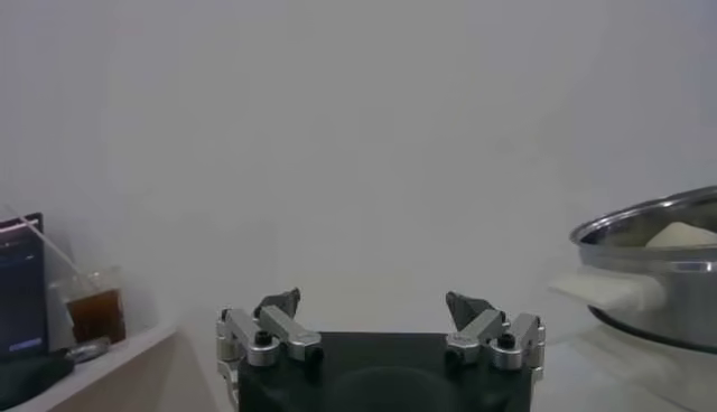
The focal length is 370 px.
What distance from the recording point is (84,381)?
458mm

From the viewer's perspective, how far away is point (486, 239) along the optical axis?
63.4 centimetres

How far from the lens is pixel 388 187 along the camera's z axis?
63.7 centimetres

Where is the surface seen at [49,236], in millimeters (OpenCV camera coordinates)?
(-566, 53, 664)

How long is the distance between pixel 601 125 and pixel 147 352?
0.892m

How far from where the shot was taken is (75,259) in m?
0.665

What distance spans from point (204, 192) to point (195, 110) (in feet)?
0.473

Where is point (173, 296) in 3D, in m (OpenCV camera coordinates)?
(-0.339, 0.160, 0.664)

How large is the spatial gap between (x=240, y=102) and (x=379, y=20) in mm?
277

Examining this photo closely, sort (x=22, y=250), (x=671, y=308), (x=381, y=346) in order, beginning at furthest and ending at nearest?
(x=22, y=250)
(x=671, y=308)
(x=381, y=346)

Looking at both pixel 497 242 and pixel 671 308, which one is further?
pixel 497 242

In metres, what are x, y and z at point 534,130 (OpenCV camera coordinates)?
(0.295, -0.130, 0.619)

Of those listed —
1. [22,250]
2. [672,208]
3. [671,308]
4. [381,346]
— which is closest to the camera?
[381,346]

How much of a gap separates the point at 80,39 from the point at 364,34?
50.5 centimetres

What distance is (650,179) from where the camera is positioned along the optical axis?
608 millimetres

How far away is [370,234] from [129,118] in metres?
0.475

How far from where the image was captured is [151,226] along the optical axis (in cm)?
65.9

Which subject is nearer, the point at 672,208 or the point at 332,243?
the point at 672,208

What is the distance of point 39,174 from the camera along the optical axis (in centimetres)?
66.2

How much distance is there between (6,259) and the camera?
0.621m

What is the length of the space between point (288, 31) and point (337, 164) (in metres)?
0.243

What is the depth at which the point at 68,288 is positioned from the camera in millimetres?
585

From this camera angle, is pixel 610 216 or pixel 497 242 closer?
pixel 610 216
